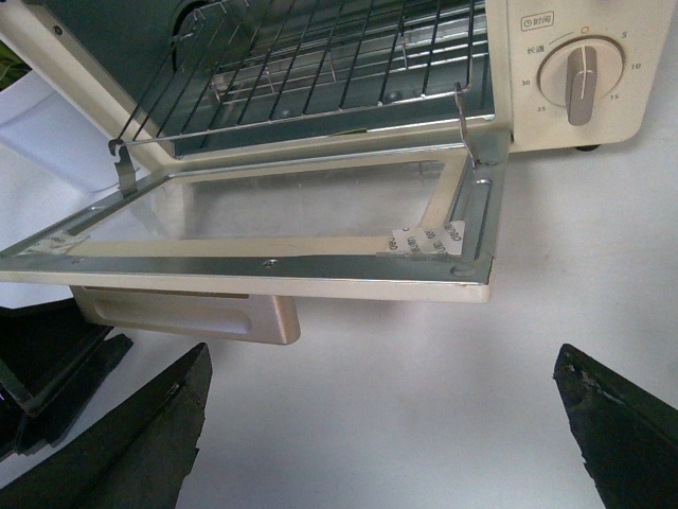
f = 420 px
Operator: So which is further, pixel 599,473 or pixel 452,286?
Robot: pixel 452,286
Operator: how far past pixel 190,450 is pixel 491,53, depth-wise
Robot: 4.5 inches
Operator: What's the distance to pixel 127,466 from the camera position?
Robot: 2.6 inches
